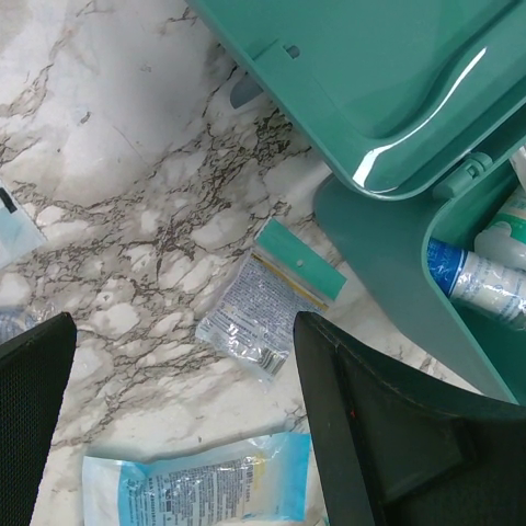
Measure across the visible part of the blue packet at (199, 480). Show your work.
True size ≈ 17.1 cm
Opposite edges: (83, 486), (305, 476)
Apparent size = √((305 − 83)² + (486 − 476)²) = 222 px
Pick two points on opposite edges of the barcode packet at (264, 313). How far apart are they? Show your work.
True size ≈ 9.2 cm
Opposite edges: (235, 358), (308, 249)
Apparent size = √((308 − 235)² + (358 − 249)²) = 131 px
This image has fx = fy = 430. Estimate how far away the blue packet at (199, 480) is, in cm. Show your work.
Distance from the camera = focal length × true size ÷ apparent size = 430 × 17.1 ÷ 222 = 33.1 cm
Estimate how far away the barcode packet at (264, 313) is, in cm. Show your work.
Distance from the camera = focal length × true size ÷ apparent size = 430 × 9.2 ÷ 131 = 30.2 cm
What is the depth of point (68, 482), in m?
0.320
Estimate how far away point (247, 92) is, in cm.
24.4
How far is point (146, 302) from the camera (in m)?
0.292
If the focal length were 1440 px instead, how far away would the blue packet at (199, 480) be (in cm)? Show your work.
Distance from the camera = focal length × true size ÷ apparent size = 1440 × 17.1 ÷ 222 = 110.9 cm
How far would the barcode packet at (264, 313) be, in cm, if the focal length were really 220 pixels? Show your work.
Distance from the camera = focal length × true size ÷ apparent size = 220 × 9.2 ÷ 131 = 15.5 cm
